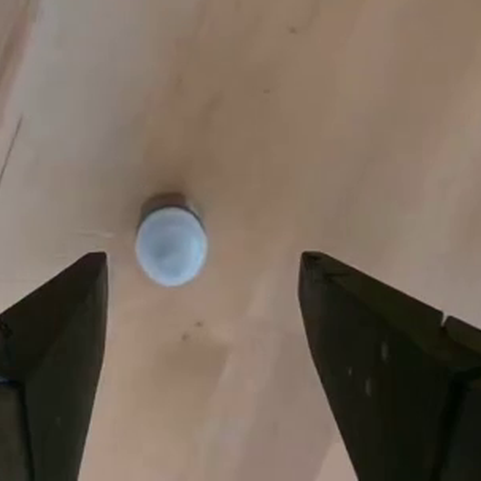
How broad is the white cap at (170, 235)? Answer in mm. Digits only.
17

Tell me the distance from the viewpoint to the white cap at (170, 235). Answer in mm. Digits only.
122

